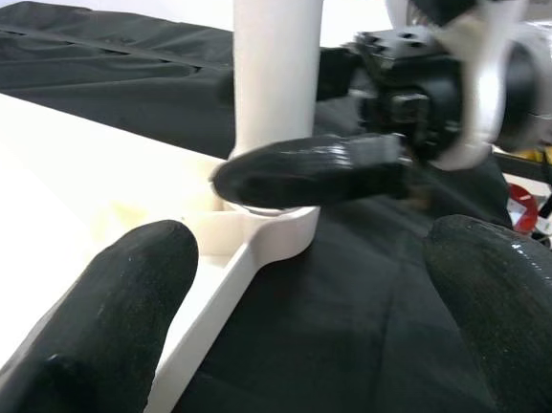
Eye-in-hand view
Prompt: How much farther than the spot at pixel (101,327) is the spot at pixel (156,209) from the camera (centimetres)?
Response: 17.7 centimeters

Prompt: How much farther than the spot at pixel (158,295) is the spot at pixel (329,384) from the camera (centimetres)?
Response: 10.7 centimeters

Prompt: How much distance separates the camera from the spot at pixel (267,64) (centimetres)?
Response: 16.9 centimeters

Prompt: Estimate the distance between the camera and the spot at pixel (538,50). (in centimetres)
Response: 16.5 centimeters

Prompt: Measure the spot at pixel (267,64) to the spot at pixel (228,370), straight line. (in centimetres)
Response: 13.9 centimeters

